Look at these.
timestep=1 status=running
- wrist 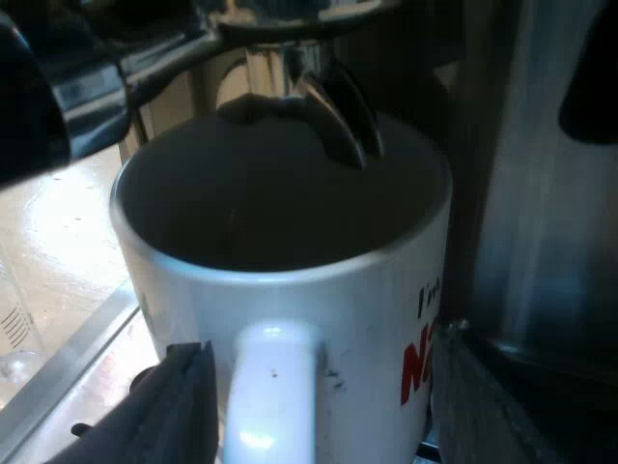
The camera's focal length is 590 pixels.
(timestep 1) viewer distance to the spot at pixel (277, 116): 13.6 cm
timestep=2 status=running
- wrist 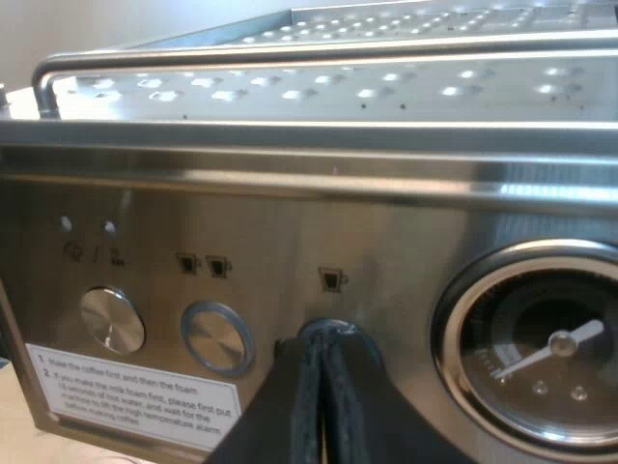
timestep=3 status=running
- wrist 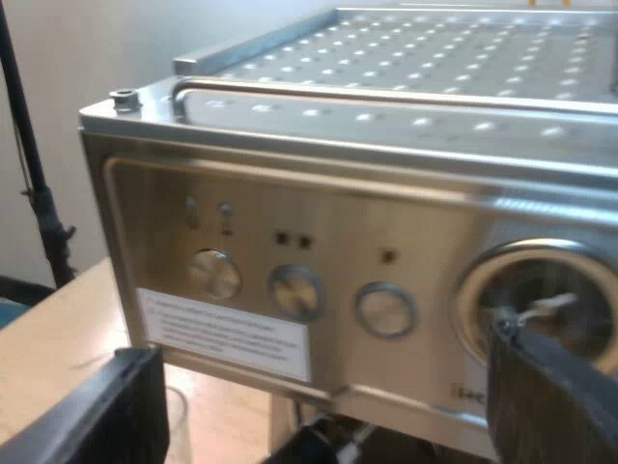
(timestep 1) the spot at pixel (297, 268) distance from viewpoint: 13.5 cm
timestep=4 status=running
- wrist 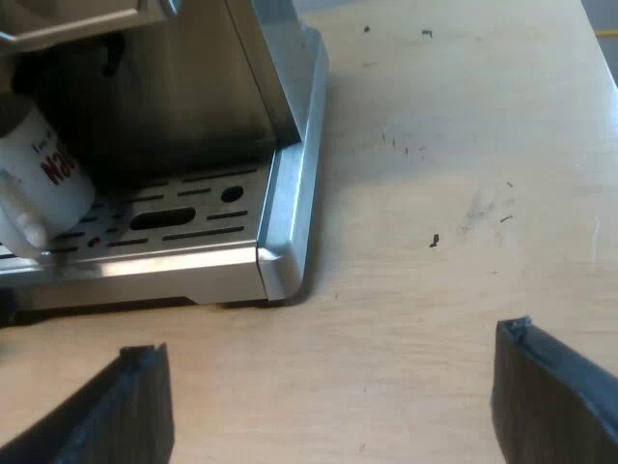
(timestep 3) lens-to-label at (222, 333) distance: 21.2 cm
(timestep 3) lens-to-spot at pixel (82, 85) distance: 134.6 cm
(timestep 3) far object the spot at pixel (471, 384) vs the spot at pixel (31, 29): The spot at pixel (31, 29)
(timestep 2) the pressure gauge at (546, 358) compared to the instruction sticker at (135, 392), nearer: The pressure gauge
